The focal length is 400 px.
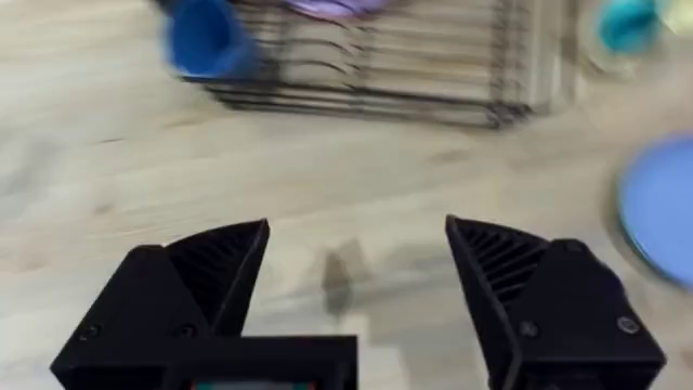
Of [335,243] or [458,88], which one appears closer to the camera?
[335,243]

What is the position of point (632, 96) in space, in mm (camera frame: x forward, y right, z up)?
(476, 339, 111)

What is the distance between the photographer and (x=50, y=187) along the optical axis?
470 millimetres

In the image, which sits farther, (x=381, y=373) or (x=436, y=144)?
(x=436, y=144)

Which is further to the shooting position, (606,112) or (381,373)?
(606,112)

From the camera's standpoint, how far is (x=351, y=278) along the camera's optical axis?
0.435 meters

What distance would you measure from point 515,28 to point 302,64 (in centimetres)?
27.3

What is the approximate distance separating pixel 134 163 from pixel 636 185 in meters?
0.574

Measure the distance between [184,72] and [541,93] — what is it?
0.405 m

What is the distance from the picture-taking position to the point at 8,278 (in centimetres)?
44.5

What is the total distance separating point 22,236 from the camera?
1.496 feet

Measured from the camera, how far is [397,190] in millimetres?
457

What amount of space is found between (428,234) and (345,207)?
0.098 m

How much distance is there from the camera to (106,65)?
1.665 ft

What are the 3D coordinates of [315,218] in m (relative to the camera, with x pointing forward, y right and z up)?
(0.451, -0.040, -0.033)

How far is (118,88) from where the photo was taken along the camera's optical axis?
49.9 cm

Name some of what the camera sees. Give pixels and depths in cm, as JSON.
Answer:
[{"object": "rack", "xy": [433, 92], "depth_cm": 48.4}, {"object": "cup", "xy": [207, 38], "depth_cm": 43.6}]

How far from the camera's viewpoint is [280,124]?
0.481 meters
